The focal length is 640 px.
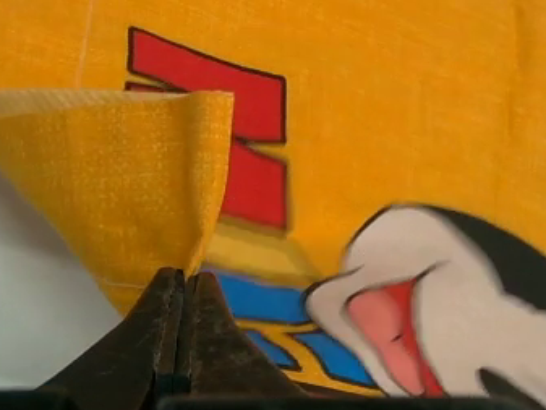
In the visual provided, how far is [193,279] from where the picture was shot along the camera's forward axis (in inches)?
5.40

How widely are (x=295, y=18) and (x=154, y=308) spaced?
222 mm

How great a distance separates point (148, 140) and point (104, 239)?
2.9 cm

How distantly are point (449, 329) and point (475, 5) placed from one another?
0.19m

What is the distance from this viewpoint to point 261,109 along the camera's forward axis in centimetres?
28.3

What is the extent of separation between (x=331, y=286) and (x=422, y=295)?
1.98 inches

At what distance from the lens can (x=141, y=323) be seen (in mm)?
106

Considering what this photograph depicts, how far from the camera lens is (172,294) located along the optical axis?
12.4 centimetres

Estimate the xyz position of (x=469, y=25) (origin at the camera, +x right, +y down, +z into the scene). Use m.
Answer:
(0.109, -0.101, 0.367)

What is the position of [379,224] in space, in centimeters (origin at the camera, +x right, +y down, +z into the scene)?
(4.9, 0.9, 30.4)

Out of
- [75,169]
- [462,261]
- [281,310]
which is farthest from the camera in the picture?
[462,261]

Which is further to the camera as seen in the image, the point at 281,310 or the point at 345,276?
the point at 345,276

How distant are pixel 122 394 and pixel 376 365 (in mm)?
218

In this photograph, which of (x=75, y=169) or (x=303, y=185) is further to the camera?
(x=303, y=185)

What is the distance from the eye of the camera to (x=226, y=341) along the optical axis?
0.324 ft

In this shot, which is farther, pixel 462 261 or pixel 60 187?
pixel 462 261

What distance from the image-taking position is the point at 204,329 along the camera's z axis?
0.10 meters

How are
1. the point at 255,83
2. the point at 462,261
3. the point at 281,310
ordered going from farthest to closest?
the point at 462,261 → the point at 255,83 → the point at 281,310

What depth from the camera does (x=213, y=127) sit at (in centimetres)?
16.9

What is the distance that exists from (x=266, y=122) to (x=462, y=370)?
14.8cm

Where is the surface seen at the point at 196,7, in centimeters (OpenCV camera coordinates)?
(-3.4, -8.7, 27.9)

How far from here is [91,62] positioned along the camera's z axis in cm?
24.7

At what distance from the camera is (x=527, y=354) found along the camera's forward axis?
0.33 metres
